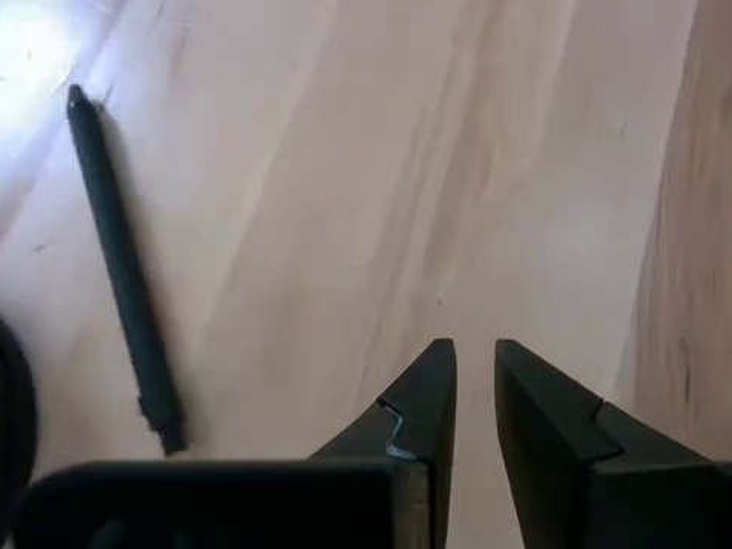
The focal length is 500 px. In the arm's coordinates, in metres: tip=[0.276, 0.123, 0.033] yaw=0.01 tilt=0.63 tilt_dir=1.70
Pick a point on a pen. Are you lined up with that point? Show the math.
Pen: pixel (124, 275)
Where the gripper would land if it went straight down: (484, 380)
Error right in the image ≈ -0.121 m
Error up in the image ≈ 0.035 m
Image right, in the arm's axes = (cos(yaw), sin(yaw)) = (cos(0.01), sin(0.01)) = (1.000, 0.010)
Image up, in the arm's axes = (-sin(yaw), cos(yaw)) = (-0.010, 1.000)
Move = error right × image right + error up × image up = -0.121 × (1.000, 0.010) + 0.035 × (-0.010, 1.000) = (-0.121, 0.034) m
Target = tip + move = (0.276, 0.123) + (-0.121, 0.034) = (0.155, 0.157) m
Length of the move = √((-0.121)² + 0.034²) = 0.126 m
Lined up (within 0.02 m)? 0.126 ≥ 0.02, so no
